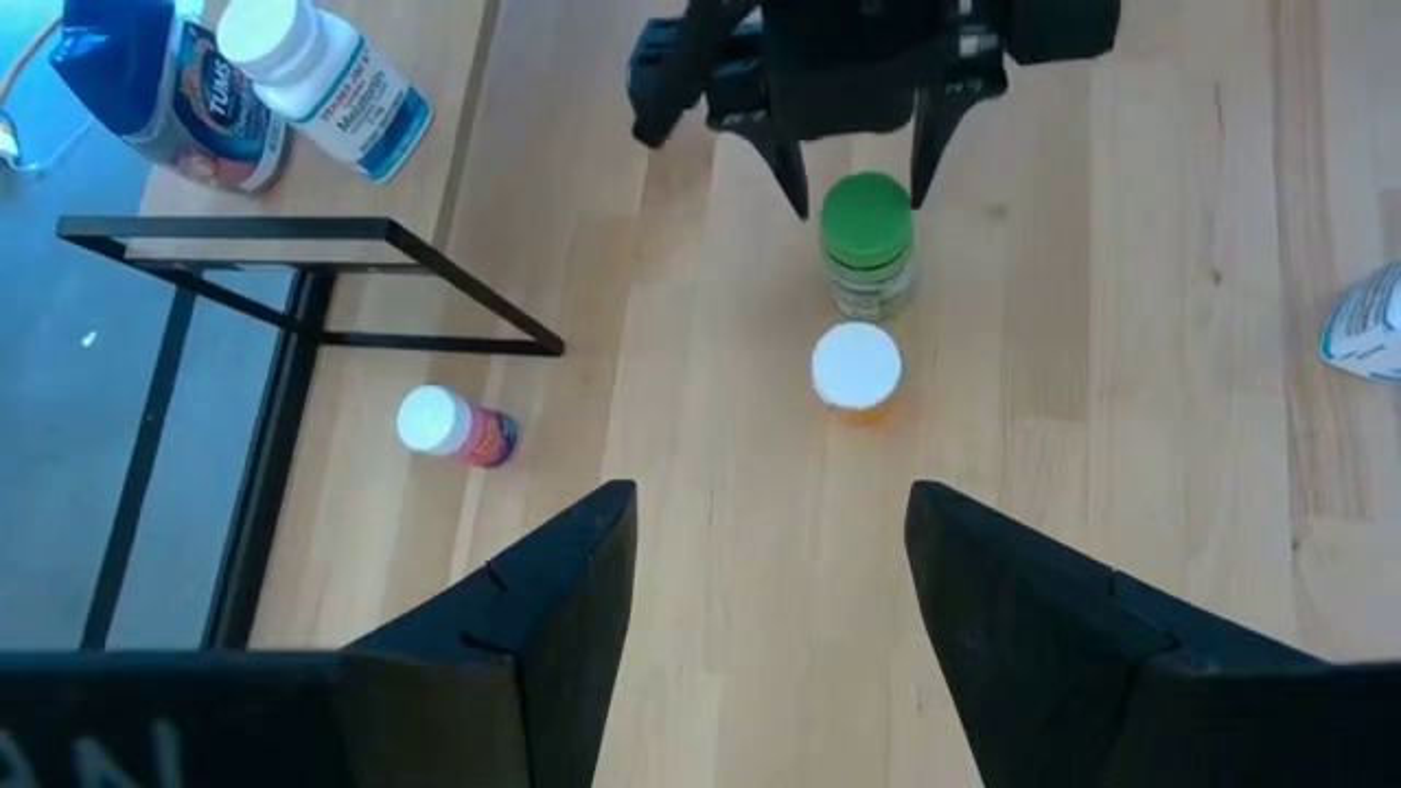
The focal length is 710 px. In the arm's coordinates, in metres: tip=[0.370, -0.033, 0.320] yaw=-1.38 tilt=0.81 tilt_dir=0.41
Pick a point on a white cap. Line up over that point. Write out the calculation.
White cap: at (859, 353)
Going straight down, the gripper lands at: (857, 672)
Gap right in the image ≈ 0.018 m
Gap up in the image ≈ 0.146 m
Image right, in the arm's axes = (cos(yaw), sin(yaw)) = (cos(-1.38), sin(-1.38)) = (0.190, -0.982)
Image up, in the arm's axes = (-sin(yaw), cos(yaw)) = (0.982, 0.190)
Move = gap right * image right + gap up * image up = 0.018 * (0.190, -0.982) + 0.146 * (0.982, 0.190) = (0.147, 0.010) m
Target = tip + move = (0.370, -0.033) + (0.147, 0.010) = (0.517, -0.023) m
Distance to move = sqrt(0.147^2 + 0.010^2) = 0.147 m
Lined up to begin with (within 0.02 m)? 0.147 >= 0.02, so no
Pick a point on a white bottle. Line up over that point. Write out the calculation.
White bottle: at (329, 84)
Going straight down, the gripper lands at: (857, 672)
Gap right in the image ≈ -0.191 m
Gap up in the image ≈ 0.220 m
Image right, in the arm's axes = (cos(yaw), sin(yaw)) = (cos(-1.38), sin(-1.38)) = (0.190, -0.982)
Image up, in the arm's axes = (-sin(yaw), cos(yaw)) = (0.982, 0.190)
Move = gap right * image right + gap up * image up = -0.191 * (0.190, -0.982) + 0.220 * (0.982, 0.190) = (0.180, 0.229) m
Target = tip + move = (0.370, -0.033) + (0.180, 0.229) = (0.550, 0.196) m
Distance to move = sqrt(0.180^2 + 0.229^2) = 0.291 m
Lined up to begin with (within 0.02 m)? 0.291 >= 0.02, so no
